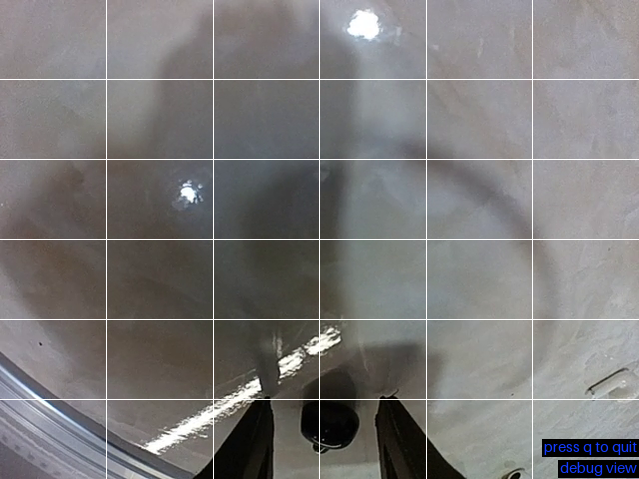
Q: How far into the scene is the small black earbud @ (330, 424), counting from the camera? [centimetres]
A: 9.2 cm.
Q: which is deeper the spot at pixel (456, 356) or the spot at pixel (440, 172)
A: The spot at pixel (456, 356).
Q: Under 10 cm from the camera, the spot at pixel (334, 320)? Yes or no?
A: Yes.
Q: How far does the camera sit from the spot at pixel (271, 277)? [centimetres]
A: 7.7 cm.
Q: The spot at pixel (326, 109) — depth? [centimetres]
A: 6.1 cm.
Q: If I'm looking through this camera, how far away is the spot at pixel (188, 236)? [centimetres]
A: 7.2 cm.
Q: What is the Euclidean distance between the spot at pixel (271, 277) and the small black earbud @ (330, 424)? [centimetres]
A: 5.1 cm.
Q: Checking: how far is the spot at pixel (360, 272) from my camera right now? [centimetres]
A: 7.7 cm.
